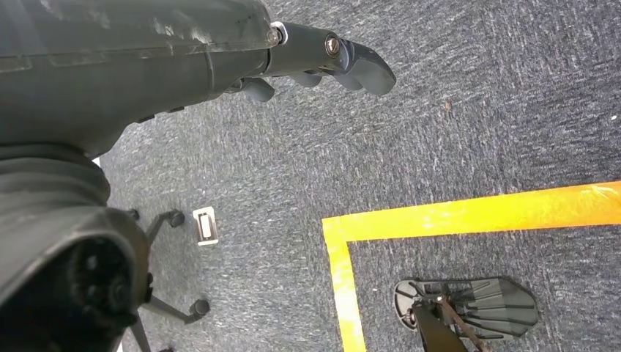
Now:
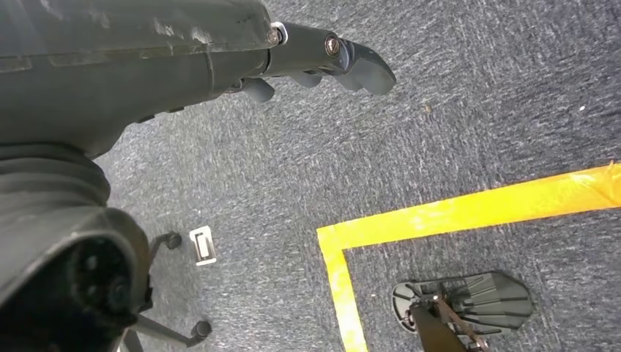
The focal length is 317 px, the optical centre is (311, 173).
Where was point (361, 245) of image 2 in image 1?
[366, 239]
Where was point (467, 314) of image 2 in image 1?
[470, 317]
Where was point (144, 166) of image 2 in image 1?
[150, 141]
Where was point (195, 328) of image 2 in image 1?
[194, 306]
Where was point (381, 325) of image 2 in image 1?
[380, 319]
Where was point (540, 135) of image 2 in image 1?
[564, 142]
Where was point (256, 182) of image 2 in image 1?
[263, 167]
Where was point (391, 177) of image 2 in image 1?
[403, 173]
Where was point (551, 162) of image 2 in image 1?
[573, 171]
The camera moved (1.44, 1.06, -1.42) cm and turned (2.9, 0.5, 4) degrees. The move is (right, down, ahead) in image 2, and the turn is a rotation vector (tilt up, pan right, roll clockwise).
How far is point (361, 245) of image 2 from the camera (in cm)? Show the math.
In image 1: (366, 239)
Lens distortion: small
With the camera's turn undone = (366, 239) rotated by (-2.9, -0.5, -4) degrees = (369, 252)
Shift in x = 369 - 361 = 8 px, too small to triangulate
Depth by eye: about 66.8 cm
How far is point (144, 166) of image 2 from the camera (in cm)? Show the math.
In image 1: (150, 141)
Lens distortion: small
With the camera's turn undone = (150, 141) rotated by (-2.9, -0.5, -4) degrees = (146, 168)
Shift in x = 146 - 144 = 2 px, too small to triangulate
Depth by eye: about 119.5 cm
